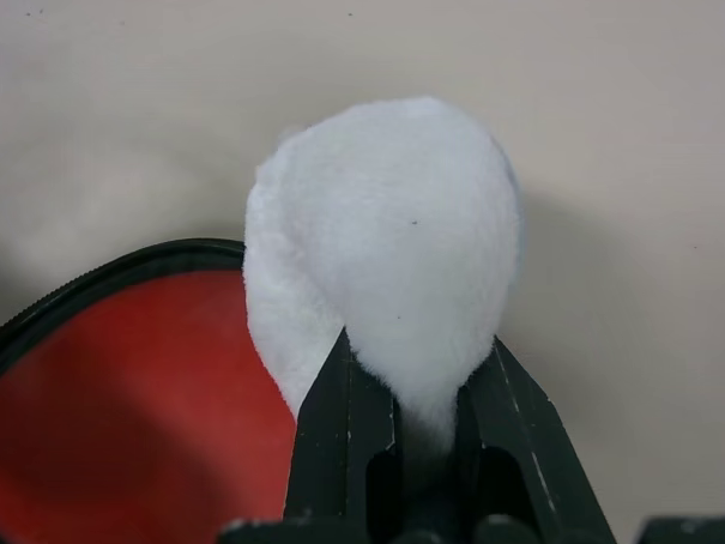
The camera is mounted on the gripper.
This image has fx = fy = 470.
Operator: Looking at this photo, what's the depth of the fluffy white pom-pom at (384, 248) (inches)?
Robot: about 2.5 in
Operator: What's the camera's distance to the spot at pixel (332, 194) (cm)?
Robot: about 7.3 cm
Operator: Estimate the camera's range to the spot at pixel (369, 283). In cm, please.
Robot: about 6.6 cm
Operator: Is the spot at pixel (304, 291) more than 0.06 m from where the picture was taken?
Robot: yes
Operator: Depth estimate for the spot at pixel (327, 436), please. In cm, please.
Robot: about 6.1 cm
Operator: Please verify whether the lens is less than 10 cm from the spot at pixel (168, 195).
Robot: no
